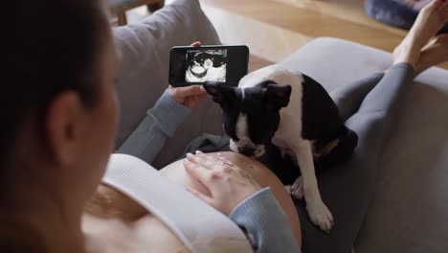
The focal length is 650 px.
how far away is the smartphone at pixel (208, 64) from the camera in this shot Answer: approximately 1.23 m
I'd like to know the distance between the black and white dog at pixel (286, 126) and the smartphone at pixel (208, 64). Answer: approximately 0.19 m
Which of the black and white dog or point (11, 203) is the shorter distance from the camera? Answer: point (11, 203)
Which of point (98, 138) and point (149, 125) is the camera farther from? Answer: point (149, 125)
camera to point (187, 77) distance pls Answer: approximately 1.24 m
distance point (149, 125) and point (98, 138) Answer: approximately 0.48 m
